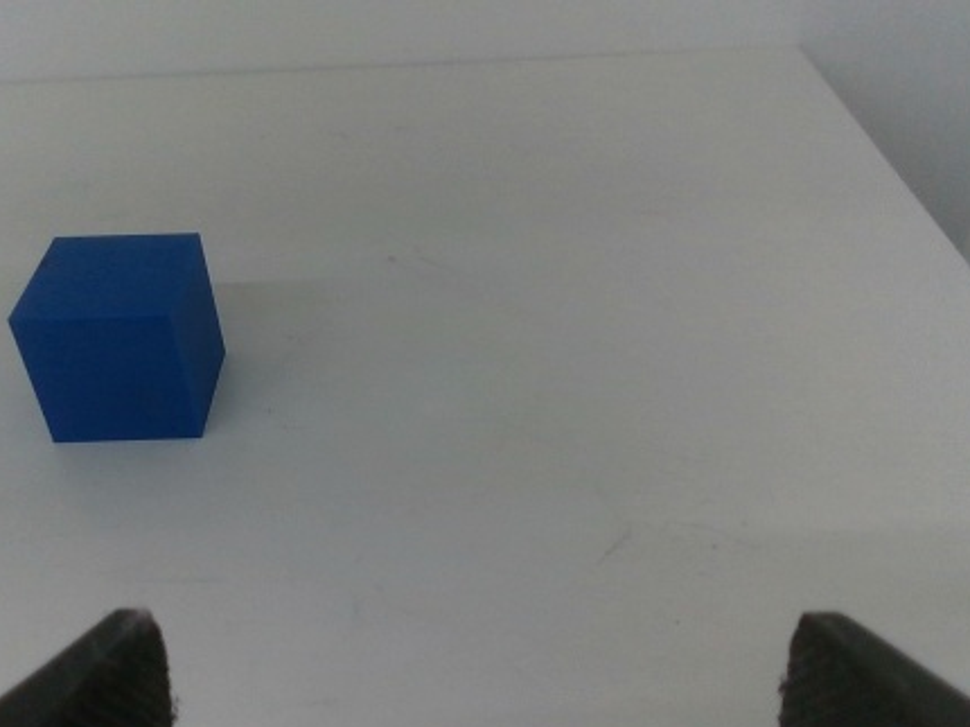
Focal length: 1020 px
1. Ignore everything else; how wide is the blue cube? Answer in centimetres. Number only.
7.2
